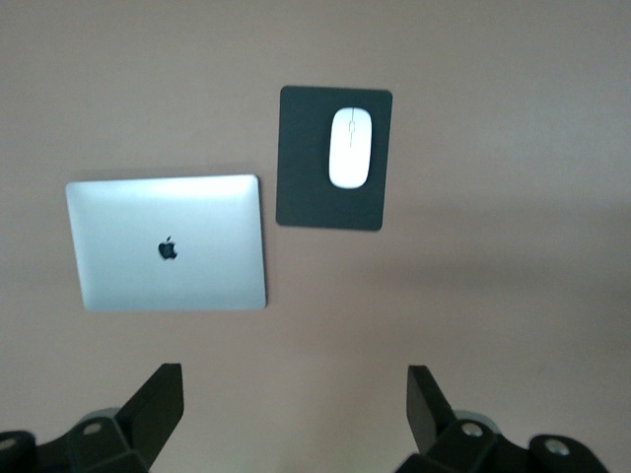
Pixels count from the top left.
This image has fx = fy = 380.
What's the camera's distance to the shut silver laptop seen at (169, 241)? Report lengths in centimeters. 60 centimeters from the camera.
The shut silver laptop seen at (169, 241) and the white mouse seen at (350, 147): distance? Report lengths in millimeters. About 315 millimeters.
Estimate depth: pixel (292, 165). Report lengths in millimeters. That's 577 millimeters.
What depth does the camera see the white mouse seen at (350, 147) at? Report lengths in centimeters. Approximately 55 centimeters.
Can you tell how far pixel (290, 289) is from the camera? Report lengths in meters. 0.61 meters, roughly.
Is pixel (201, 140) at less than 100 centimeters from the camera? Yes
